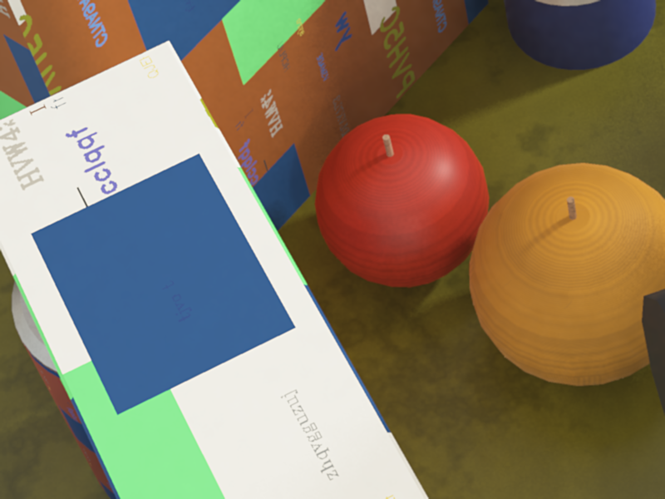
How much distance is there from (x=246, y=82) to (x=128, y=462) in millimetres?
338

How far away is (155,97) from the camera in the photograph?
0.53 metres

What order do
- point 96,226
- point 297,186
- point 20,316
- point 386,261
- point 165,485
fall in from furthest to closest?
point 297,186
point 386,261
point 20,316
point 96,226
point 165,485

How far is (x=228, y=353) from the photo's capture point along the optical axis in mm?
484

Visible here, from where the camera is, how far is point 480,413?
0.80m

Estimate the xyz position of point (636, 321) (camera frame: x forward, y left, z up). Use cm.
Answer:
(75.2, -10.3, -2.4)

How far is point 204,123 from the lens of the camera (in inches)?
20.50

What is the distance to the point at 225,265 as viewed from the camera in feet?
1.63

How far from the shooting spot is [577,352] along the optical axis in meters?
0.76

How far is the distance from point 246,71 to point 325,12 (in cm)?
4.3

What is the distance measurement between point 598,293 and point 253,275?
274 millimetres

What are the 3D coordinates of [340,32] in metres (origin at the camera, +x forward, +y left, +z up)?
(0.828, -0.003, 0.081)

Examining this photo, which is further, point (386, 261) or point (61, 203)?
point (386, 261)

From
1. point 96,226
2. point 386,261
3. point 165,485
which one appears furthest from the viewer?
point 386,261

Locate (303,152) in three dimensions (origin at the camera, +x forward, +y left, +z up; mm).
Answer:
(849, 11, 37)

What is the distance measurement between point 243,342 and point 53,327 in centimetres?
4.4

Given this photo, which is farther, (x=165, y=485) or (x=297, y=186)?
(x=297, y=186)

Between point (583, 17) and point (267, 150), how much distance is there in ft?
0.44

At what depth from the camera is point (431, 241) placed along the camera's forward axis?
2.616ft

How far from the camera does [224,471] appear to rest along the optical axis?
468 millimetres

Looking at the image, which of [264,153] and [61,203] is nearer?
[61,203]

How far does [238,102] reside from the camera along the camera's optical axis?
79.6 centimetres

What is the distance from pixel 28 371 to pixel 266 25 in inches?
6.58
